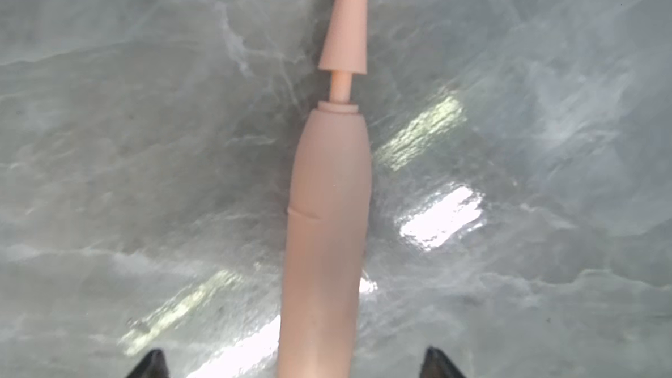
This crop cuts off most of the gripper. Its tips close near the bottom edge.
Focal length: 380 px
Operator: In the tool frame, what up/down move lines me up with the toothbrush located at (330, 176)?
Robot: Shift 3.6 cm up.
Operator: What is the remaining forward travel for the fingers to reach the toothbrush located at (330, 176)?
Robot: Roughly 2.8 cm ahead of the tips.
